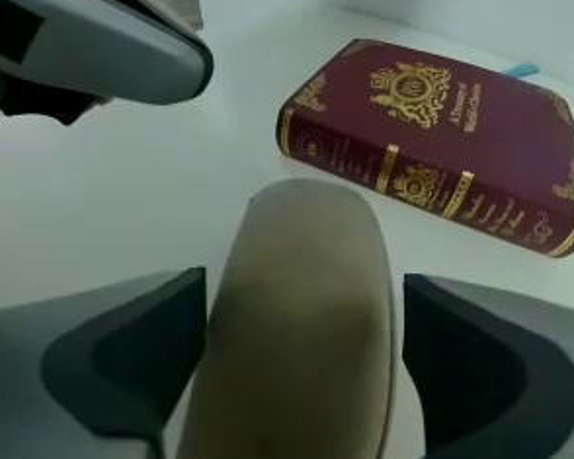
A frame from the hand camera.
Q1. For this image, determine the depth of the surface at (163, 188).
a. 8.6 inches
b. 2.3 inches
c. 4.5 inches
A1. a.

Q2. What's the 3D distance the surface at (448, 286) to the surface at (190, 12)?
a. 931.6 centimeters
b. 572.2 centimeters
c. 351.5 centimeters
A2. c.

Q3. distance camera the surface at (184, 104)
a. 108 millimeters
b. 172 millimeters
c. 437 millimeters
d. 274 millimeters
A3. d.

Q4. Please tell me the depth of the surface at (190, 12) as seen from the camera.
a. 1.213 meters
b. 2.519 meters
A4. b.

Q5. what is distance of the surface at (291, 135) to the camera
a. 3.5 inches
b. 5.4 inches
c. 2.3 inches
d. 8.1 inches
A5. d.

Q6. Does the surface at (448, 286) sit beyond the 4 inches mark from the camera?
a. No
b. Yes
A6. a.

